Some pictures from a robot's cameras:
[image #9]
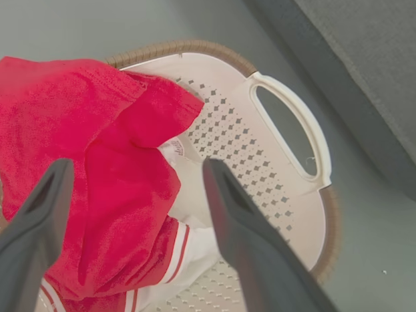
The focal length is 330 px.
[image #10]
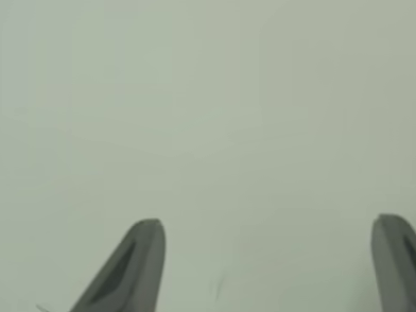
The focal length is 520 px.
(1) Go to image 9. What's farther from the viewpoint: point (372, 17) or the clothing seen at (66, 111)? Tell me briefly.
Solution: Point (372, 17), I'd say.
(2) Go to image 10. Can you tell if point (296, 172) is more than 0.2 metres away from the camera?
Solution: Yes
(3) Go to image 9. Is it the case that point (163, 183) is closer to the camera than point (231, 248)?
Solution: No
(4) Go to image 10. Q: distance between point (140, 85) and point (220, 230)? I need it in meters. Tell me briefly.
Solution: That's roughly 0.19 metres.
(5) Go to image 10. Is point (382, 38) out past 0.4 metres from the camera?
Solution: Yes
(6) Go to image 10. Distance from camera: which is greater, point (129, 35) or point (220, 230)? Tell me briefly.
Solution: It would be point (220, 230).
